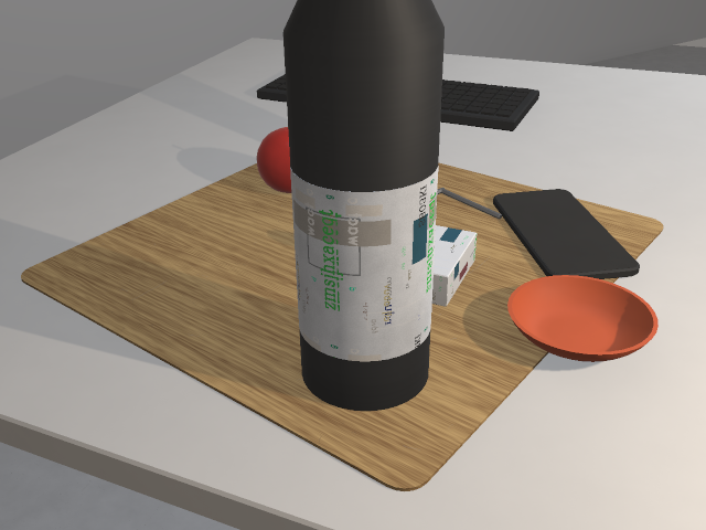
how far the bowl near [581, 317] from the phone near [564, 235]
Answer in centimetres.
Answer:
12.3 centimeters
Which has the larger distance to the camera, the hex key near [469, 202] or the bowl near [581, 317]?
Answer:
The hex key
Which object has the greater depth, the phone near [564, 235] or the surface at [537, 284]?
Answer:
The phone near [564, 235]
Compute the norm of the vector from the surface at [555, 442] to the hex key near [469, 202]. Answer in centimetres.
Answer:
32.8 centimeters
